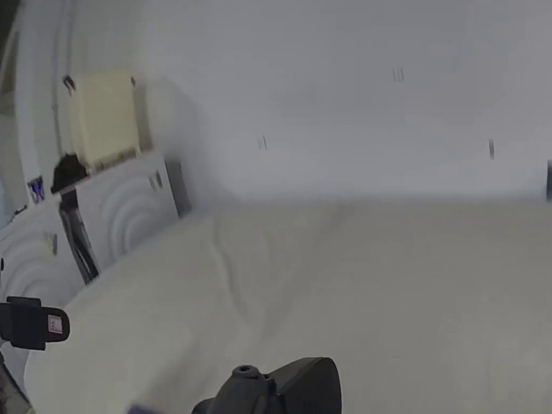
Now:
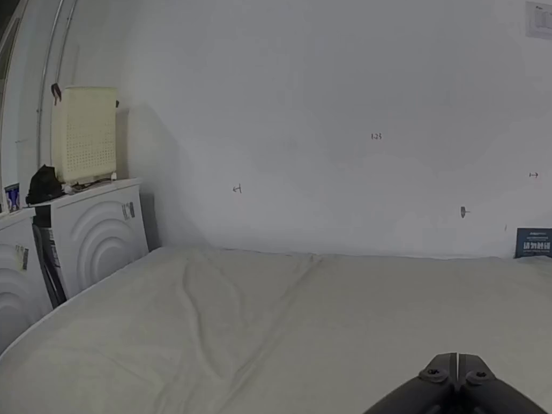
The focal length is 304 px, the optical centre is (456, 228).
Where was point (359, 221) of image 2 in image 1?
[386, 163]
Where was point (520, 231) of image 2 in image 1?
[550, 165]
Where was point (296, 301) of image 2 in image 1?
[325, 244]
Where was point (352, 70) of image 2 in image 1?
[368, 13]
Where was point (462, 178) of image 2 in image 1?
[489, 114]
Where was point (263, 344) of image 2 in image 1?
[293, 287]
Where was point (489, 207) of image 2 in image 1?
[517, 142]
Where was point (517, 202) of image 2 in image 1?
[546, 137]
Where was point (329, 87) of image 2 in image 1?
[345, 33]
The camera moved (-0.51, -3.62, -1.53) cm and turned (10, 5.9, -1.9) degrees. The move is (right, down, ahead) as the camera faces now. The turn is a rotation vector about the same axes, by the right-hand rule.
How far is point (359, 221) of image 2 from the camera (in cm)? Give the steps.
Match in image 1: (386, 163)
Lens distortion: small
Corrected for the turn = (386, 163) rotated by (-10, -5.9, 1.9) degrees = (355, 213)
Shift in y = 213 − 221 = -8 px, too small to triangulate
Estimated depth ≈ 116.6 cm
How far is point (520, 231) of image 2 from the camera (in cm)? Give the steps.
Match in image 1: (550, 165)
Lens distortion: small
Corrected for the turn = (550, 165) rotated by (-10, -5.9, 1.9) degrees = (516, 222)
Shift in y = 222 − 231 = -9 px, too small to triangulate
Estimated depth ≈ 121.8 cm
